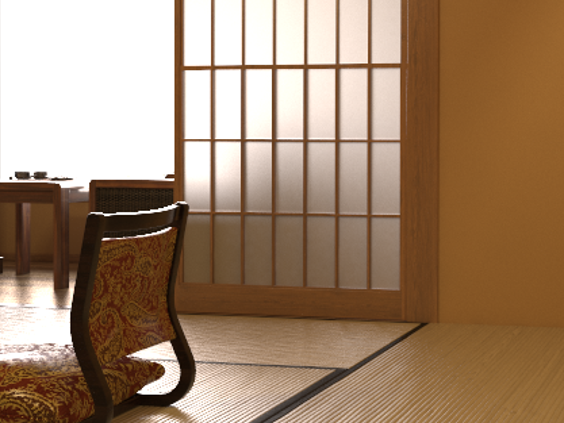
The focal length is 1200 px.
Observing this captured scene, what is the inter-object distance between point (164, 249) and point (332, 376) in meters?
0.77

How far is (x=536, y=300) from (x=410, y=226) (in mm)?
562

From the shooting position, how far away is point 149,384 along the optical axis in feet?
11.8

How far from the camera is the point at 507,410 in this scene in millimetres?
3147

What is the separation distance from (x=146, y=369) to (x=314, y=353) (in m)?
0.86

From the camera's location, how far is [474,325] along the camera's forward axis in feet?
15.0

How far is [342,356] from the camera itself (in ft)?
13.1

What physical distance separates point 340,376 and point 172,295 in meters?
0.65

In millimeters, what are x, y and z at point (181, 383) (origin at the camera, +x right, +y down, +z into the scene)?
(-259, 453, 3270)

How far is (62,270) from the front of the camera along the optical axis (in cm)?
585

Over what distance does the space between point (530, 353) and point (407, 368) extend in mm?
488

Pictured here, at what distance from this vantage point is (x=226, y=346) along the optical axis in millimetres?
4198

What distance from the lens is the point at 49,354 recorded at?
10.5 ft

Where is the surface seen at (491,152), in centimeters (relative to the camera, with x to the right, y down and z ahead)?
(80, -23, 451)

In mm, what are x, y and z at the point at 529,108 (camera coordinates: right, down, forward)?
(933, -387, 4453)

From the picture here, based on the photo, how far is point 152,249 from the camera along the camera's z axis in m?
3.08

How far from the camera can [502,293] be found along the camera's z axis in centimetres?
453

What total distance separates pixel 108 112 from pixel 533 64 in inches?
387
